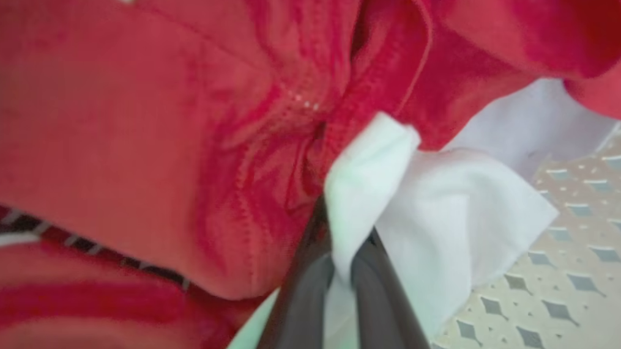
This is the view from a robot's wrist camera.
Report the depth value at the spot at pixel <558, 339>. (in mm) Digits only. 80
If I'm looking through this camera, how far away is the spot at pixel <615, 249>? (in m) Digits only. 0.085
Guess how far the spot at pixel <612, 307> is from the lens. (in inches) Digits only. 3.0
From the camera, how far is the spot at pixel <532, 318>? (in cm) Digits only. 8.9
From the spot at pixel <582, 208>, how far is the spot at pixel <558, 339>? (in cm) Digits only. 4.8
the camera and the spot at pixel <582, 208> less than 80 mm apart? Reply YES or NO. NO
